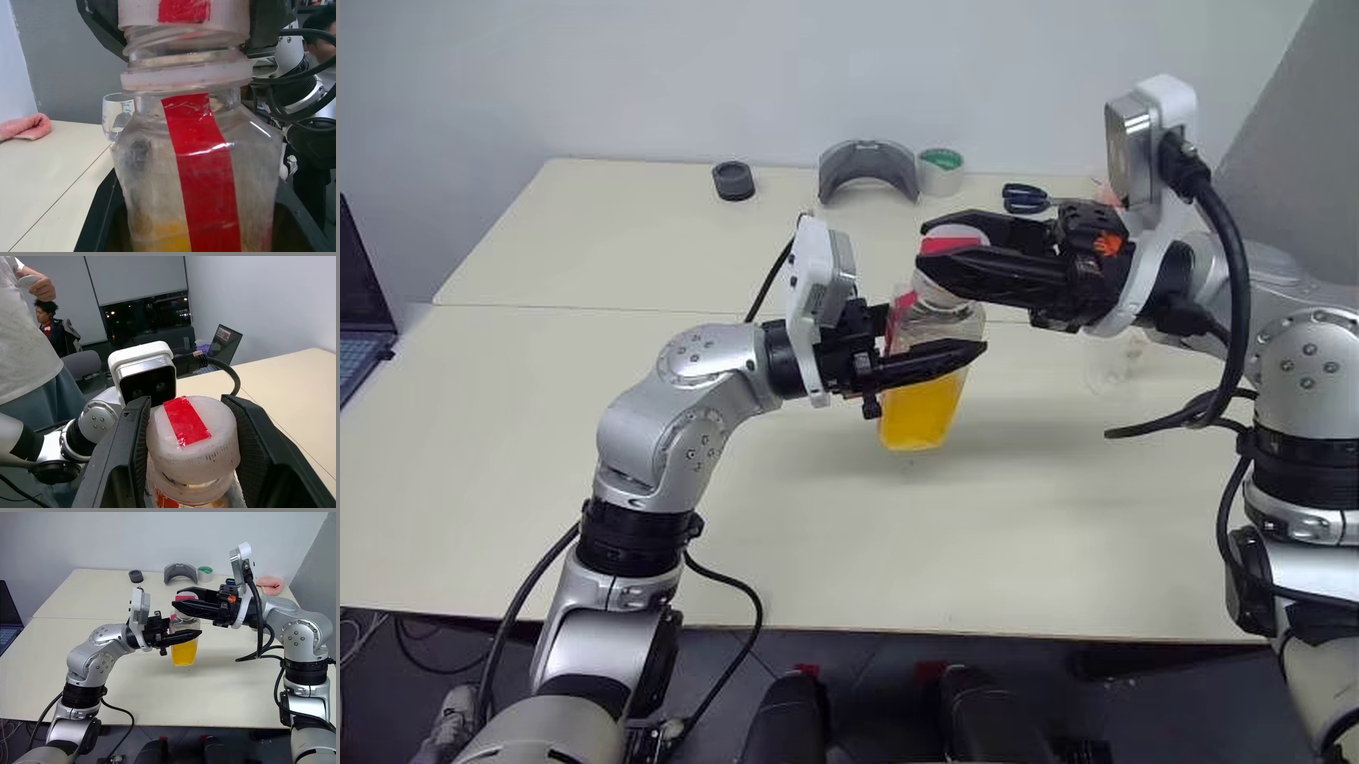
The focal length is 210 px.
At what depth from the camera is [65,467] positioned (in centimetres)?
27.1

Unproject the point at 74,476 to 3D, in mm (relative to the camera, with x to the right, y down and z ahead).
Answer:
(-128, 126, 279)

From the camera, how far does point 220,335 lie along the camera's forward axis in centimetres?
98.5

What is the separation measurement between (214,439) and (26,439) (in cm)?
28.8

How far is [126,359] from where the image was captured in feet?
0.460

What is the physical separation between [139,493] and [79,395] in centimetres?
88.6

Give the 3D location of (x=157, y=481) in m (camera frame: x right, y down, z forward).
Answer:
(-0.004, 0.042, 0.088)

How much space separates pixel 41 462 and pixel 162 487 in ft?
0.846

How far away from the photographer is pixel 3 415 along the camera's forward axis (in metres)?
0.270

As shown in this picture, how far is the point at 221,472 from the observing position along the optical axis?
0.076 metres

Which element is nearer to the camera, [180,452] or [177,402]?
[180,452]

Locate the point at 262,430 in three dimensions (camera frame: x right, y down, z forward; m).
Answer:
(0.031, 0.015, 0.068)

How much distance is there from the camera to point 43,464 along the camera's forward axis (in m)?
0.270

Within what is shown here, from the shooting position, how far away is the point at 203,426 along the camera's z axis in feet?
0.259

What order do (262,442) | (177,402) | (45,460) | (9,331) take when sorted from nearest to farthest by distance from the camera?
(262,442)
(177,402)
(45,460)
(9,331)

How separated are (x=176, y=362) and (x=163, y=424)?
3.23 inches

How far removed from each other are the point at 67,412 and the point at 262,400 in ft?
2.412

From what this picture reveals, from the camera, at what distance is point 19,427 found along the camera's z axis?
0.269 meters

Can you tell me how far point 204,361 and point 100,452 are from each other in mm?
119

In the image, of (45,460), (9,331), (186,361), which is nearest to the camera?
(186,361)

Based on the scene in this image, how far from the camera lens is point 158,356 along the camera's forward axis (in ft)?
0.472

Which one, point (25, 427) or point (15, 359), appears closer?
point (25, 427)
